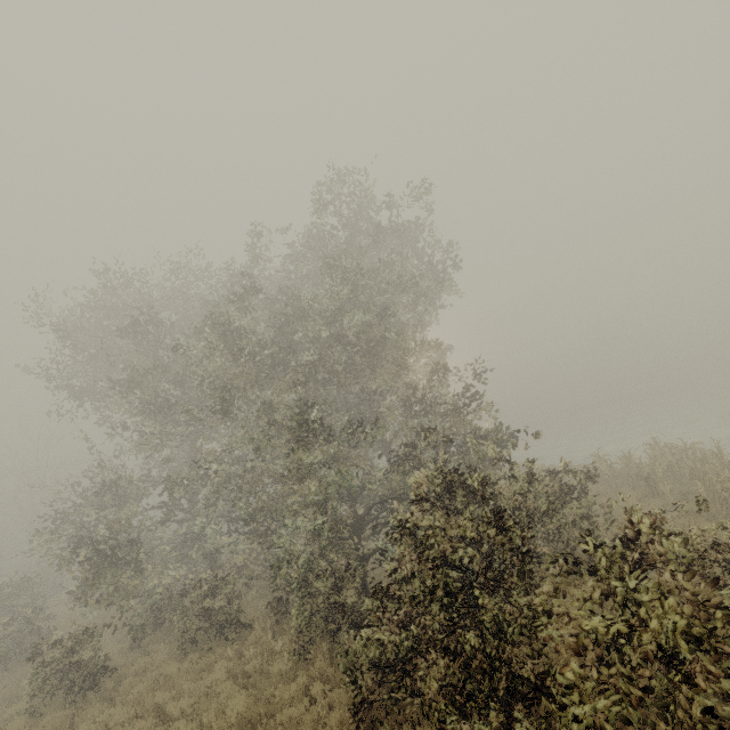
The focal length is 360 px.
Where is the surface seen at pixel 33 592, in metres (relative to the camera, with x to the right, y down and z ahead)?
(-18.23, 12.52, 20.08)

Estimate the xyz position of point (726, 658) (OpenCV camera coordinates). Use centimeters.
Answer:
(440, 358, 445)

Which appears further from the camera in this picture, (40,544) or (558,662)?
(40,544)

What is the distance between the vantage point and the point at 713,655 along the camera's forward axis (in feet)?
13.7

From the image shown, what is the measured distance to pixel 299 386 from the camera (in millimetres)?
10734

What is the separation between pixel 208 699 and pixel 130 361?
12870 mm

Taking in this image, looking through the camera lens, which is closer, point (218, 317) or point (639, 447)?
point (218, 317)

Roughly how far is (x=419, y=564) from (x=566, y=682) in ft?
8.07

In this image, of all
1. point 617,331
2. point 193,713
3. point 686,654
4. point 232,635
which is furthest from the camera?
point 617,331

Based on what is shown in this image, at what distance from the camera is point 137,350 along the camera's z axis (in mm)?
15008

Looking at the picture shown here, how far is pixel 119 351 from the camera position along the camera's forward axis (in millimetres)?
16328

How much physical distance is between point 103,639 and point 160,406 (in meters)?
11.5

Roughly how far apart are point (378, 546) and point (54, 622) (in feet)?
70.5

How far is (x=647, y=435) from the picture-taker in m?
32.3

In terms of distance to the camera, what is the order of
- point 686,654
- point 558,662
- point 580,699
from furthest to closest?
point 558,662 > point 580,699 > point 686,654

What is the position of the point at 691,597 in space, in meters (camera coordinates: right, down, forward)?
(3.86, 2.74, 4.31)

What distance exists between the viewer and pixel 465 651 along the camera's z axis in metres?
5.57

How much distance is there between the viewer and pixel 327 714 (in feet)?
26.7

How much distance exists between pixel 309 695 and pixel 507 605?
641cm

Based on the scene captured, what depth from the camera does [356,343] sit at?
11.8m

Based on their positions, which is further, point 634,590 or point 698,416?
point 698,416
